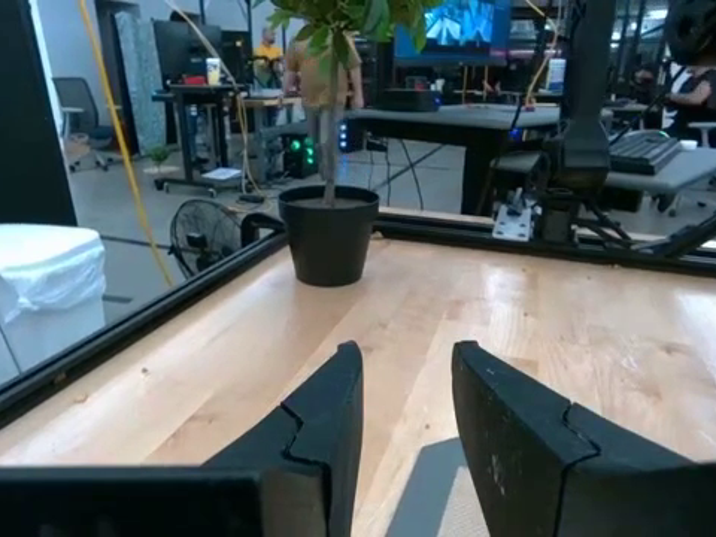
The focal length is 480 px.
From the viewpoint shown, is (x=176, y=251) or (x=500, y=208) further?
(x=176, y=251)

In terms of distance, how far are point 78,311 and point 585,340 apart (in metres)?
1.43

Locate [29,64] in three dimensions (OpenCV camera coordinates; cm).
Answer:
(-135.6, -83.9, 198.1)

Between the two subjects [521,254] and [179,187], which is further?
[179,187]

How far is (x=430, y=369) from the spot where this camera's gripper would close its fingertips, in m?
0.31

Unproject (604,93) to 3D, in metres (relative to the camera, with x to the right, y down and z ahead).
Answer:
(0.309, -0.219, 0.602)

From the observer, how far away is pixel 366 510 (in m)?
0.27

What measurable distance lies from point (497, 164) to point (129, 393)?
0.86 m

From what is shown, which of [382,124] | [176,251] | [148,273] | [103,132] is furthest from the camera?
[103,132]

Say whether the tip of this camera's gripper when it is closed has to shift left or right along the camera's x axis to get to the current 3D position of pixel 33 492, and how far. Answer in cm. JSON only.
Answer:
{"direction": "left", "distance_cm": 3.4}

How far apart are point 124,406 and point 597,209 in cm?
61.5

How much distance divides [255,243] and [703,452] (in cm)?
51.7

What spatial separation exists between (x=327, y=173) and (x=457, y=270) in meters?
0.20

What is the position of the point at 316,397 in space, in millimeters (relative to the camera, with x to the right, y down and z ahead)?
(-7, 21, 77)

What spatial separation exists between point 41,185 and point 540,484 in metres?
2.50

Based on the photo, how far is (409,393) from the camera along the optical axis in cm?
37.5

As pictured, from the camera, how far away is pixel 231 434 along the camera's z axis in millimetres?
328

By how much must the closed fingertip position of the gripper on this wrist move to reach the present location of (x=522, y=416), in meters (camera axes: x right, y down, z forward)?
(0.013, 0.001, -0.040)

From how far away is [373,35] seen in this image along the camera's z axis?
448 millimetres

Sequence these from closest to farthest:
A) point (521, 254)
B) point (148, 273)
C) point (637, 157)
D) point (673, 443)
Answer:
point (673, 443), point (521, 254), point (637, 157), point (148, 273)

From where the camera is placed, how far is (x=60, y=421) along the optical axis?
336mm

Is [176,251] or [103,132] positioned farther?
[103,132]

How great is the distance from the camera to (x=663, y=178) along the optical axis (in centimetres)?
86.4

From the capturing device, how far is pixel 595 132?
60.9 cm

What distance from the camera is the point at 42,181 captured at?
6.886 ft

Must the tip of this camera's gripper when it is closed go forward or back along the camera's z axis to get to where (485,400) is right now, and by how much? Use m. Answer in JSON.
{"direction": "back", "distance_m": 0.028}

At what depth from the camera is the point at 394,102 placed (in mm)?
1233
